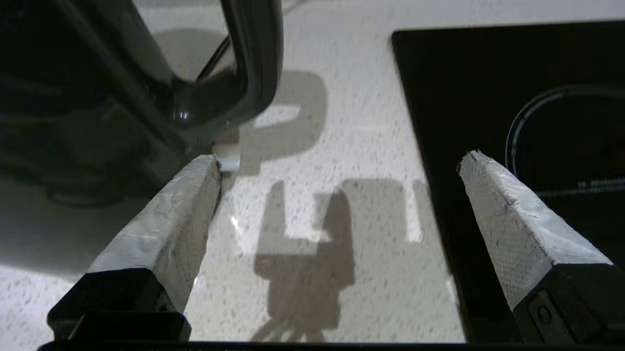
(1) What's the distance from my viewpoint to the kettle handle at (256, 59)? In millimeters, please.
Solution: About 121 mm.
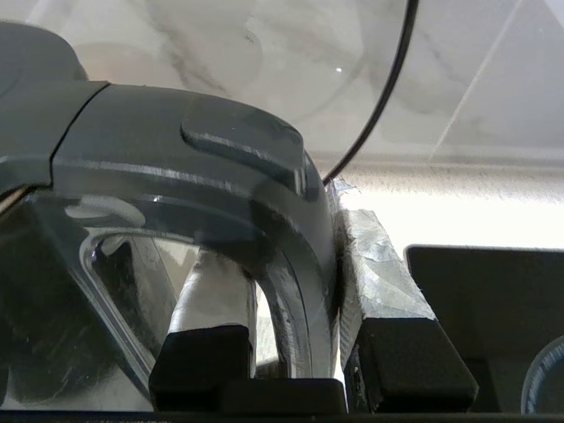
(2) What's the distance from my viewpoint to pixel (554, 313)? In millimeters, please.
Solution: About 364 mm.
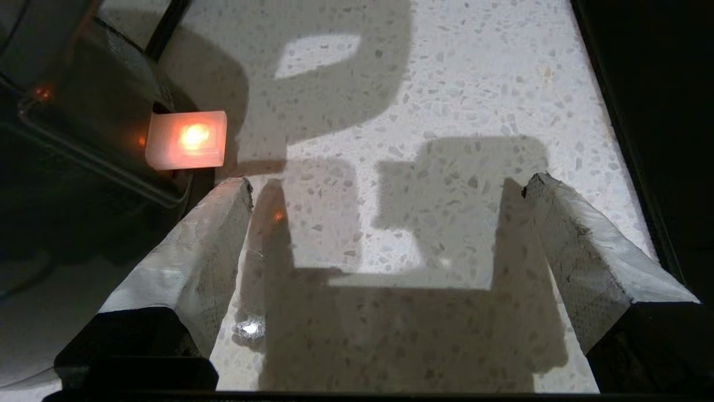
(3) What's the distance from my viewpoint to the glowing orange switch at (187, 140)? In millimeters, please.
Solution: About 113 mm.
